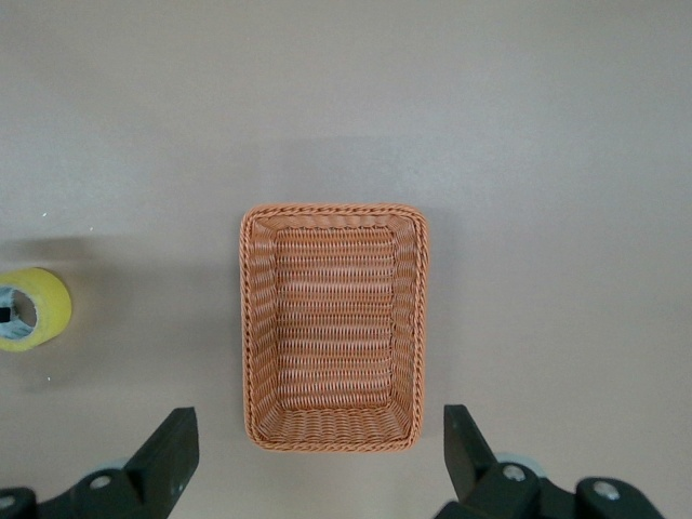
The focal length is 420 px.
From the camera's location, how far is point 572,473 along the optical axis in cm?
63.6

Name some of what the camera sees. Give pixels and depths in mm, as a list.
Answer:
- tape (31,308): 619 mm

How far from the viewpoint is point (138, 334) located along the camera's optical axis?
626 mm

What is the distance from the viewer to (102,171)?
0.594 m

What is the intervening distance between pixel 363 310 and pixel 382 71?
0.335 m

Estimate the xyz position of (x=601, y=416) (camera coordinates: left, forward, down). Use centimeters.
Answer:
(-38.1, 62.4, 23.4)

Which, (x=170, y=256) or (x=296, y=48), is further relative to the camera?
(x=170, y=256)

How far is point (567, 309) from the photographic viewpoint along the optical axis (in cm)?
60.5

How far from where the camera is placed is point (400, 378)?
60.9 centimetres

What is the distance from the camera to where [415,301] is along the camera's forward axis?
554 millimetres

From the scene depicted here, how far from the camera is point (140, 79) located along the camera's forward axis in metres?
0.576

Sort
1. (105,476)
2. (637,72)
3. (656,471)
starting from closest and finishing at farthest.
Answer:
(105,476)
(637,72)
(656,471)

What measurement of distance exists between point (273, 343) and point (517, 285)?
0.365 metres

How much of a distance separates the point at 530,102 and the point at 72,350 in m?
0.760

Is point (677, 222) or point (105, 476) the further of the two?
point (677, 222)

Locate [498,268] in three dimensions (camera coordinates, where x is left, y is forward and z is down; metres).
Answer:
(-0.215, 0.599, 0.011)

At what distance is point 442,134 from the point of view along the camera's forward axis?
1.895 feet

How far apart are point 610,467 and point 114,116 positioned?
89.8cm
